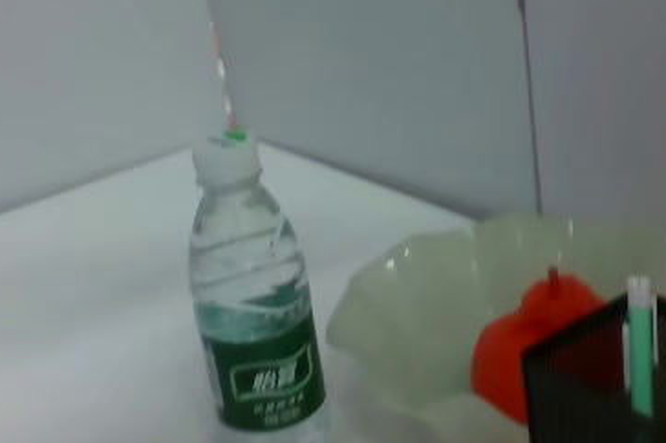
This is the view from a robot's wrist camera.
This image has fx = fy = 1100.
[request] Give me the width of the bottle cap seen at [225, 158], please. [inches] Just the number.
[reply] 1.2
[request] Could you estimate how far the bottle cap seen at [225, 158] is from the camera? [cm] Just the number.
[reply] 52.1
